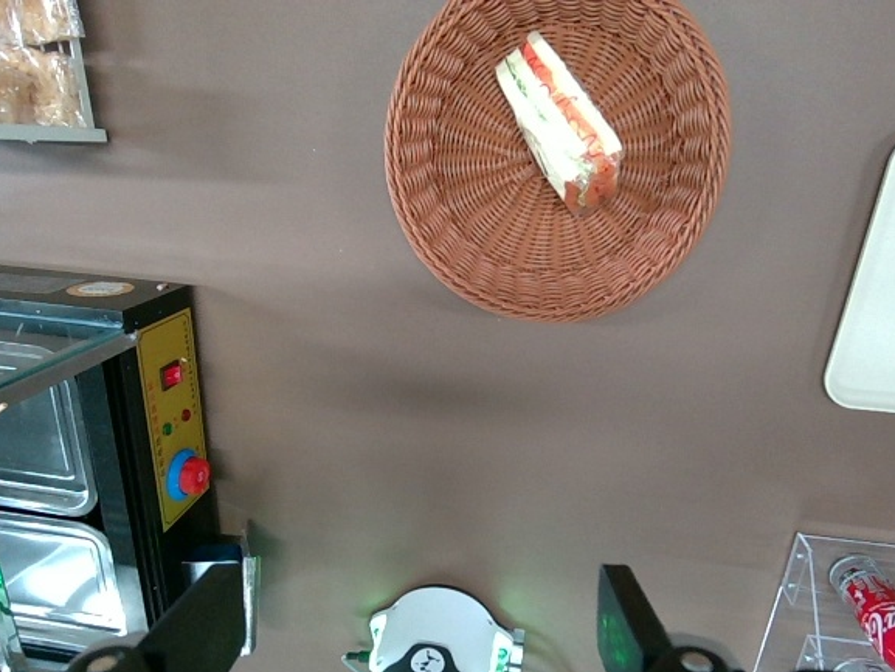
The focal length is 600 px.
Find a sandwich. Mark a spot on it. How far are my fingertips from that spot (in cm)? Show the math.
Where the fingertips would meet: at (426, 573), depth: about 16.3 cm
Sandwich: at (571, 140), depth: about 45.1 cm
Forward = object depth - fingertip depth = 45.1 - 16.3 = 28.8 cm
Right of the fingertips: about 8.8 cm
Down from the fingertips: about -23.3 cm
Total distance = sqrt(forward^2 + right^2 + down^2) = sqrt(28.8^2 + 8.8^2 + (-23.3)^2) = 38.1 cm
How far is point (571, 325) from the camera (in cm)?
62.2
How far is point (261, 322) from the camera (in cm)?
66.8
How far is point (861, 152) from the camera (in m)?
0.53
